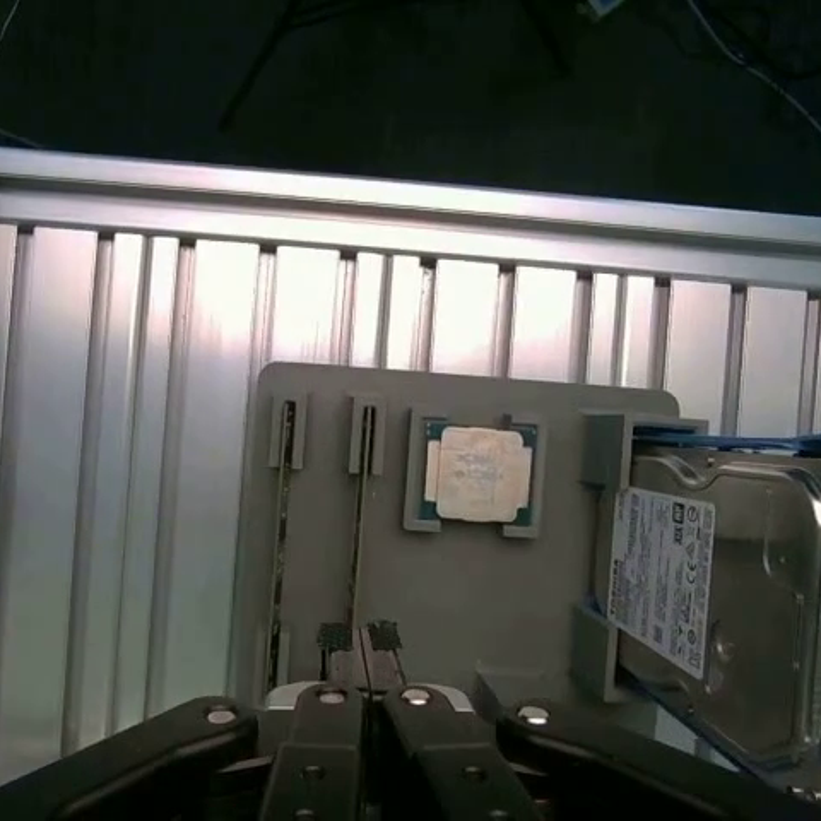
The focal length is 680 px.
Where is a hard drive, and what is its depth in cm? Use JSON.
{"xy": [760, 696], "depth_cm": 20.4}
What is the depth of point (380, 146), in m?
1.134
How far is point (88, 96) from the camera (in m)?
1.142
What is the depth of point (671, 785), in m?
0.084
